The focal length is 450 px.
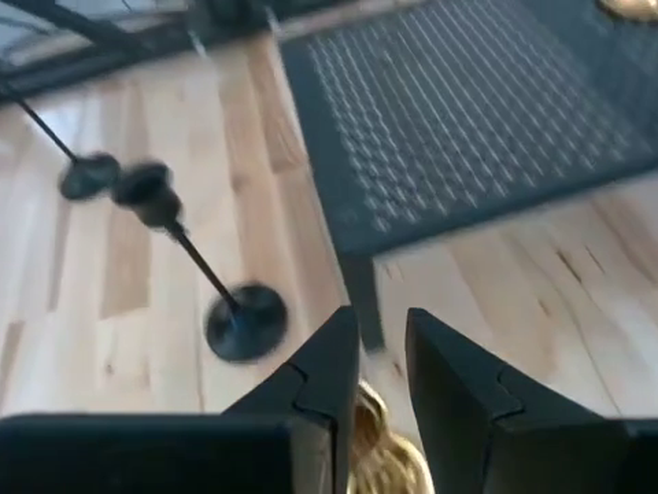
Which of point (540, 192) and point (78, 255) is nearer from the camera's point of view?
point (540, 192)

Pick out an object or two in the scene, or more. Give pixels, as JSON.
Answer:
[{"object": "holder", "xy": [384, 453]}]

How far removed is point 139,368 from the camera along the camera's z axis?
354mm

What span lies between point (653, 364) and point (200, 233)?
0.373 m

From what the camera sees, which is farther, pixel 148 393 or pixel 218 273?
pixel 218 273

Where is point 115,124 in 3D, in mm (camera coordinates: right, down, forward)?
(-258, -149, 545)

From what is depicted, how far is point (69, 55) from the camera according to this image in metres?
0.626

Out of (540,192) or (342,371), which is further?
(540,192)

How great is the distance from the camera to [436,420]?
0.077 meters

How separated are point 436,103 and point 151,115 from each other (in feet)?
1.304

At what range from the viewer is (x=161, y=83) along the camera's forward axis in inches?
22.80

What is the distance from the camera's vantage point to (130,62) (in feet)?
1.987

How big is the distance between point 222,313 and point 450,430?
29.9 centimetres

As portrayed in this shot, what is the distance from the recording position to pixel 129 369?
0.355m

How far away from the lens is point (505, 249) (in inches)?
14.13

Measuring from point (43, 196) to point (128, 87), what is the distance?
0.614ft

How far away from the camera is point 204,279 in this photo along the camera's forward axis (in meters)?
0.392

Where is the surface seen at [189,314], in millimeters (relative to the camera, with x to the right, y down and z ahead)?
(-116, 56, 374)
